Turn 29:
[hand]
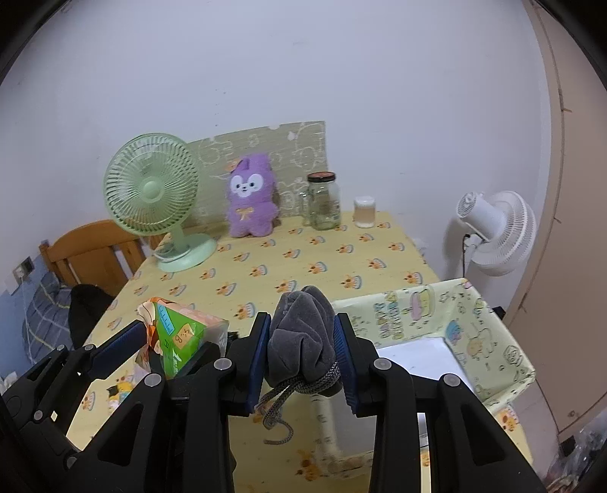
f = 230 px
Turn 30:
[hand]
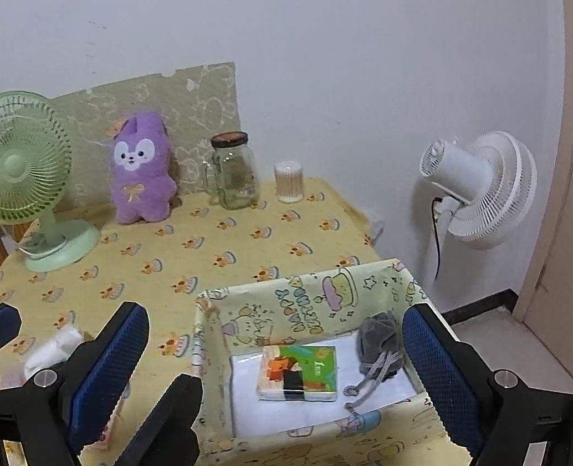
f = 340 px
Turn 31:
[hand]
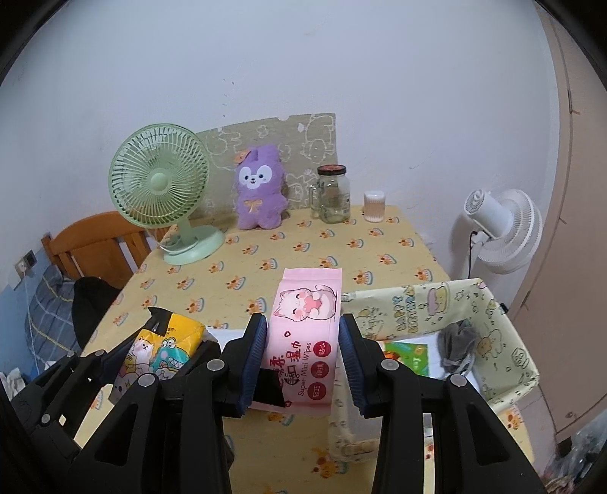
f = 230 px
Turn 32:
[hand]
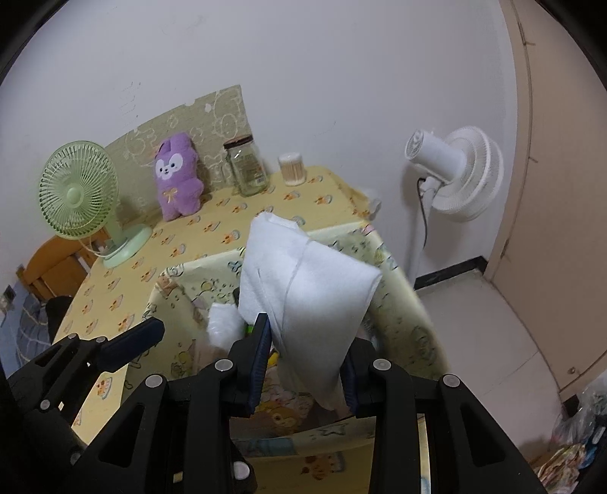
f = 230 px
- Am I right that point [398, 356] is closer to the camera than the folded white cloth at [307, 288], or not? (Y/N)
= N
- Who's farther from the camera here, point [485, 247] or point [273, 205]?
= point [485, 247]
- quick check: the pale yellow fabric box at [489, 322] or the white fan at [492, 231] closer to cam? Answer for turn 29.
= pale yellow fabric box
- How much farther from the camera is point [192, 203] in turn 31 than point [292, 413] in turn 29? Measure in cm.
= 22
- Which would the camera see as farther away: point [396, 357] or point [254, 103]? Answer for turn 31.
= point [254, 103]
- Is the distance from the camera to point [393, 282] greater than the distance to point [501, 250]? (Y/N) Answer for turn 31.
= N
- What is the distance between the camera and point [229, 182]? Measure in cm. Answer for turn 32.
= 62
